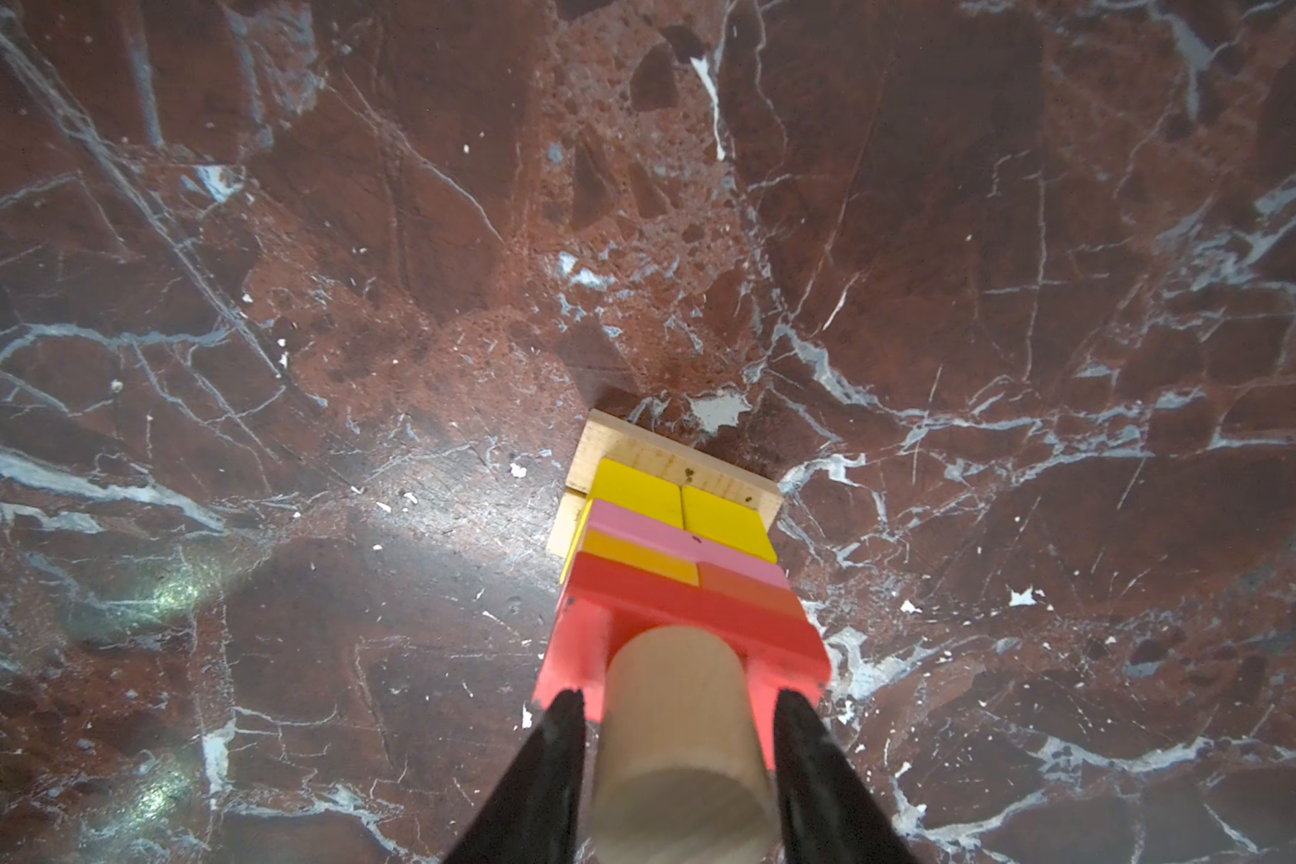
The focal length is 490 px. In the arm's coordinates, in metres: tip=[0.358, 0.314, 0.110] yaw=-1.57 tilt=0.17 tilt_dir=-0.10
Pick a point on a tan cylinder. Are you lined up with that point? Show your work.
Tan cylinder: at (684, 790)
Going straight down, the gripper lands at: (668, 714)
Gap right in the picture ≈ 0.002 m
Gap up in the picture ≈ 0.005 m (measured parallel to the ground, though from here the point appears below the landing spot)
Picture right, in the arm's axes = (cos(yaw), sin(yaw)) = (cos(-1.57), sin(-1.57)) = (0.001, -1.000)
Picture up, in the arm's axes = (-sin(yaw), cos(yaw)) = (1.000, 0.001)
Move = gap right * picture right + gap up * picture up = 0.002 * (0.001, -1.000) + 0.005 * (1.000, 0.001) = (0.005, -0.002) m
Goal = tip + move = (0.358, 0.314) + (0.005, -0.002) = (0.363, 0.312) m
Distance to move = sqrt(0.005^2 + (-0.002)^2) = 0.005 m
Lined up (within 0.02 m)? 0.005 < 0.02, so yes
